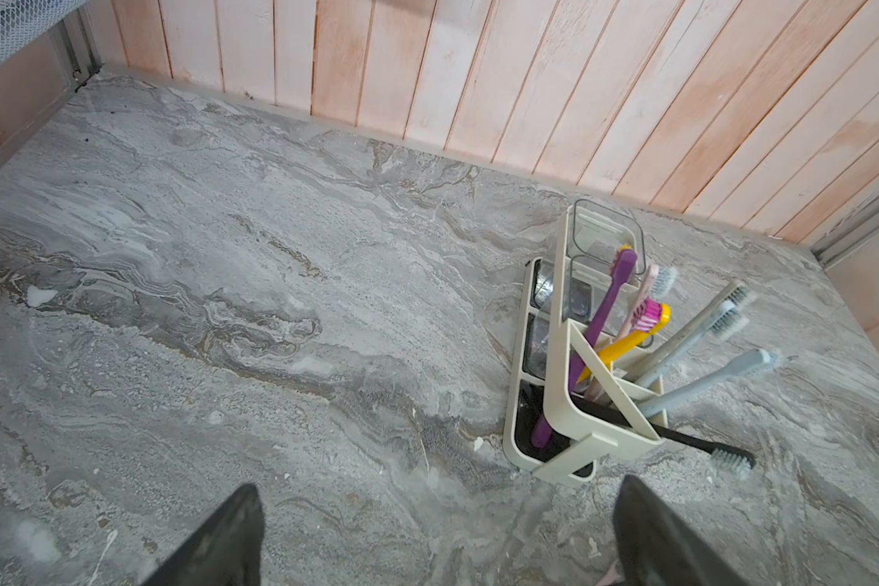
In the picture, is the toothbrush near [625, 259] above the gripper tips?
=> yes
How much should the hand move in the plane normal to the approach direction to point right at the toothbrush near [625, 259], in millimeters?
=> right by 133 / down by 53
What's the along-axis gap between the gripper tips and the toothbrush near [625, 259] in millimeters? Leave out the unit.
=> 208
